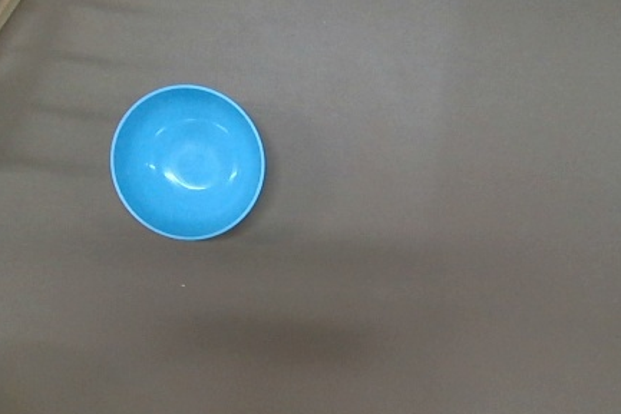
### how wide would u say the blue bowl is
Approx. 13.6 centimeters.

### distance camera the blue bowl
Approx. 52.0 centimeters.

